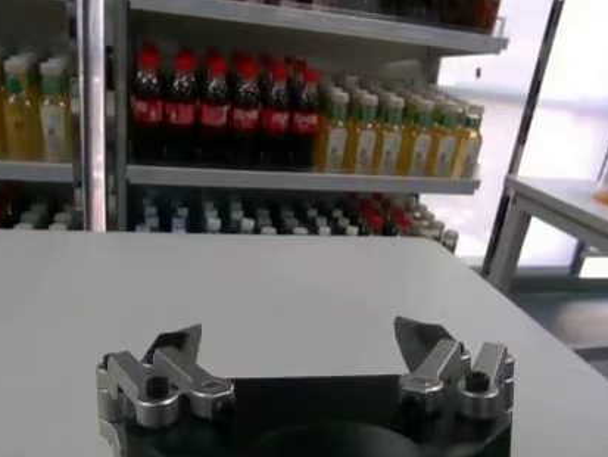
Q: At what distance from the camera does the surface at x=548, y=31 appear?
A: That's 109.8 centimeters.
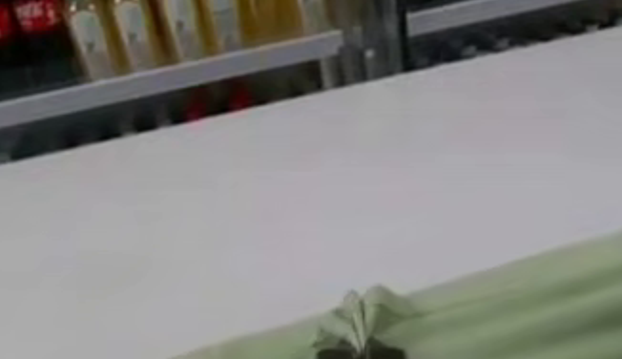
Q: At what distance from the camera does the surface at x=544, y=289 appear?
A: That's 26.5 centimeters.
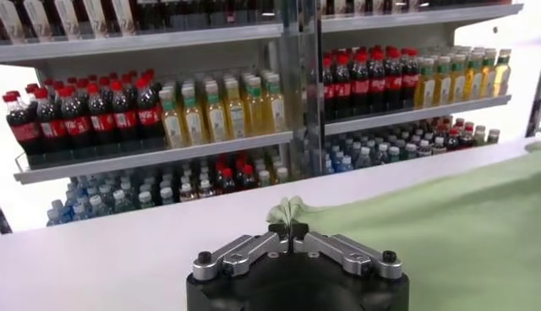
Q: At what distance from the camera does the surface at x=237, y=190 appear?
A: That's 104.5 centimeters.
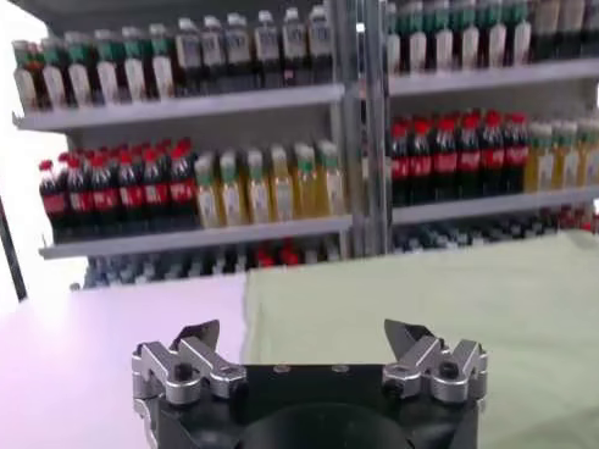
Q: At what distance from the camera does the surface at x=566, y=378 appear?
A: That's 35.6 centimeters.
